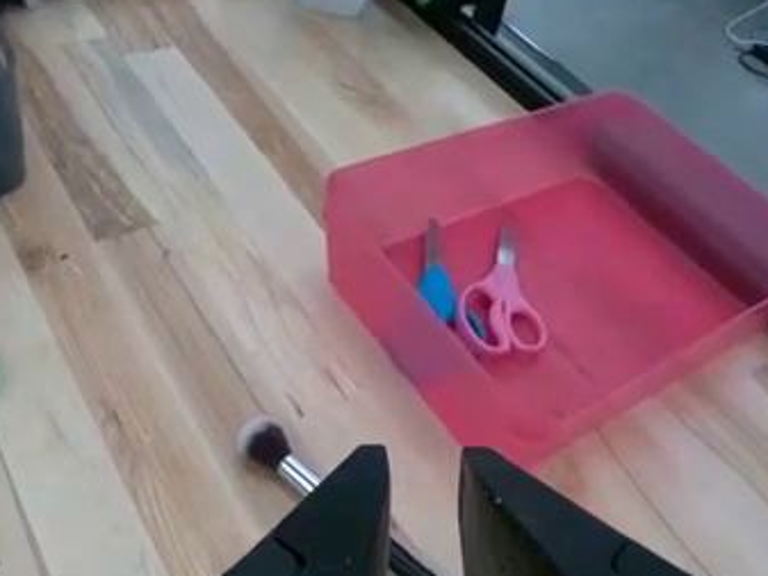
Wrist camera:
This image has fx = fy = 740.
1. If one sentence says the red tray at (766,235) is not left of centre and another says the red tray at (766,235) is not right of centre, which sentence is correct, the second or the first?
the first
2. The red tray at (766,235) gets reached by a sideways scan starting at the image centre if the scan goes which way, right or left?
right
